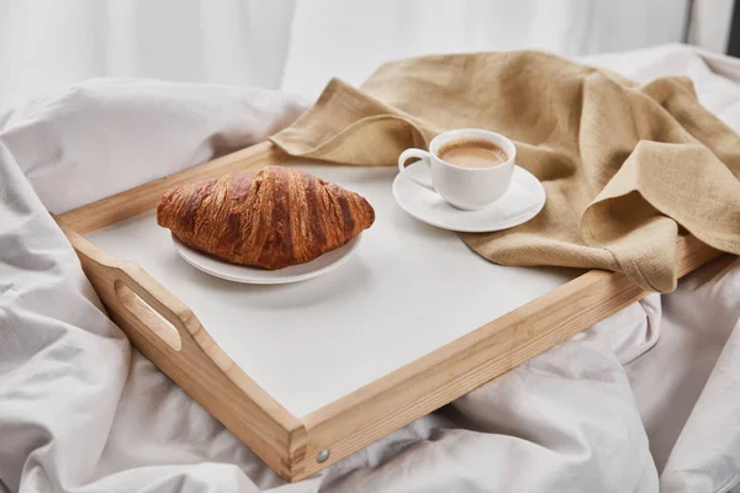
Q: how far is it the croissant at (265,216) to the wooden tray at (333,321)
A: 99 mm
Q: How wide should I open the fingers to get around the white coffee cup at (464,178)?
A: 65 mm
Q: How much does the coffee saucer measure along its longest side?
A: 122 mm
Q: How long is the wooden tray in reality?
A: 445 mm
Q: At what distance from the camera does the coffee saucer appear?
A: 1237 mm
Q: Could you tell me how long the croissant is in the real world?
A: 165 mm
